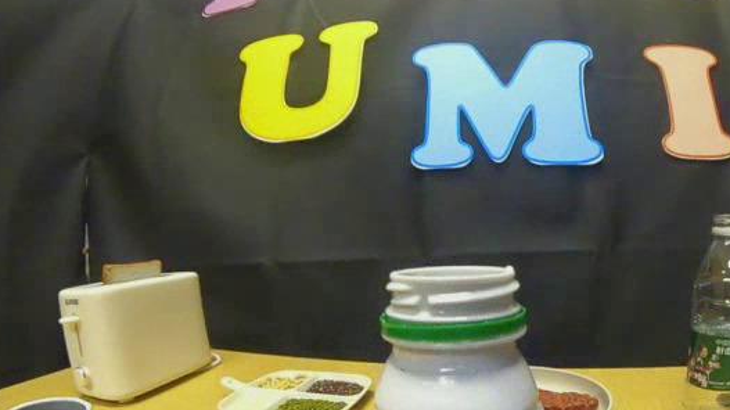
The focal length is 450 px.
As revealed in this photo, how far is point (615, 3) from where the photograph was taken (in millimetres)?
791

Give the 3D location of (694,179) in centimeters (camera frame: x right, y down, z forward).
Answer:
(58.9, -8.9, 68.1)

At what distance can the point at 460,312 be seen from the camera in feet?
0.333

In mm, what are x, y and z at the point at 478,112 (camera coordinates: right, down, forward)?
(203, -207, 838)

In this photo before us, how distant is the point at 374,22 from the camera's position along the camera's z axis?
37.70 inches

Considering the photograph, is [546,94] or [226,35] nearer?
[546,94]

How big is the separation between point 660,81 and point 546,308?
1.867 ft

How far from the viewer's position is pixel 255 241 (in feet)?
3.161

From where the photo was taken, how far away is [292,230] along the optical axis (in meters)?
0.934

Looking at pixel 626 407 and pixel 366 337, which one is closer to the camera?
pixel 626 407

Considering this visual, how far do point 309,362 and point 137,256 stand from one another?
2.290ft

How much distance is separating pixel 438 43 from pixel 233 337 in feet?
2.732

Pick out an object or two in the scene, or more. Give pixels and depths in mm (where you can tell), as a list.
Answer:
- divided tray [295, 398]: 468 mm
- toaster [135, 334]: 561 mm
- clear water bottle [722, 331]

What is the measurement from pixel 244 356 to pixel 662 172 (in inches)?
32.94

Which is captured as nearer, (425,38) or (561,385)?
(561,385)

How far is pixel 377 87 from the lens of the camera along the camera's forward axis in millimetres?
921

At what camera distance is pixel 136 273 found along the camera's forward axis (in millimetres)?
643

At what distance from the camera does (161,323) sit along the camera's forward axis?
2.003 ft
